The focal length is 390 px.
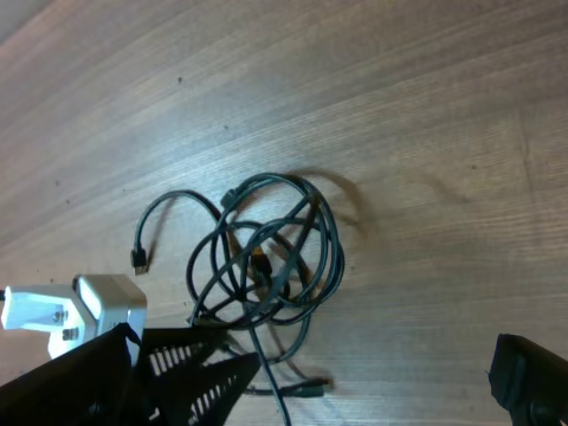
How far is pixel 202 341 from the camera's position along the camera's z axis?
0.289m

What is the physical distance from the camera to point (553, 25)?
0.761ft

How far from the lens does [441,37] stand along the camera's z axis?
26.6 centimetres

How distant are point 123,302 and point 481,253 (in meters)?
0.235

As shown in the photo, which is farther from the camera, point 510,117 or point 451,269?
point 451,269

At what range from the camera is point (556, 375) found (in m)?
0.069

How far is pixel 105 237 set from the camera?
1.530ft

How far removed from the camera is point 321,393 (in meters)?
0.345

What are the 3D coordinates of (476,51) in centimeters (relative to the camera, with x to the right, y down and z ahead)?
(13.5, -11.3, 25.6)

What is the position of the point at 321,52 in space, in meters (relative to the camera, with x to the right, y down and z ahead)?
(0.031, -0.131, 0.312)

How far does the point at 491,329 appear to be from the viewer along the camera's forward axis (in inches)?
10.63

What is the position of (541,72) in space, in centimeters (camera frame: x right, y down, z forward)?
(17.0, -9.3, 23.8)

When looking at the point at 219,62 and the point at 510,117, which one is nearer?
the point at 510,117

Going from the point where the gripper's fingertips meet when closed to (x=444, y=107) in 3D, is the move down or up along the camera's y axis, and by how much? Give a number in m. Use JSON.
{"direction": "up", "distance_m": 0.112}

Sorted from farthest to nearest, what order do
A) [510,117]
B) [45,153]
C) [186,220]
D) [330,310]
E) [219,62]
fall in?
[45,153]
[186,220]
[219,62]
[330,310]
[510,117]

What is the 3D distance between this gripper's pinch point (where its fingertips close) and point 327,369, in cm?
27.0

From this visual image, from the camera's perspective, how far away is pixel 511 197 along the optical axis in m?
0.254

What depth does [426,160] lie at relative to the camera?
280 mm

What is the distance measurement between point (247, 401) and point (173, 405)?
195mm

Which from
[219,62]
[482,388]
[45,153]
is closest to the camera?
[482,388]

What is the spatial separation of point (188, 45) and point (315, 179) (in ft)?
0.606

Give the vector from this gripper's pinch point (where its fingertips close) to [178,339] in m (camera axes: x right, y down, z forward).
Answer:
(-0.081, 0.054, 0.181)

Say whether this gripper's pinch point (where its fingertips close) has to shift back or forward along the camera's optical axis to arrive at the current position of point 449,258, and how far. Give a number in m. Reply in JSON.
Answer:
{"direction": "forward", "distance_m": 0.185}

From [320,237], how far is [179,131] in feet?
0.596

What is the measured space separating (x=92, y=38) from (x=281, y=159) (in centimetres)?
27.3

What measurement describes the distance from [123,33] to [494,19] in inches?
14.12

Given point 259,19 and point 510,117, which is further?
point 259,19
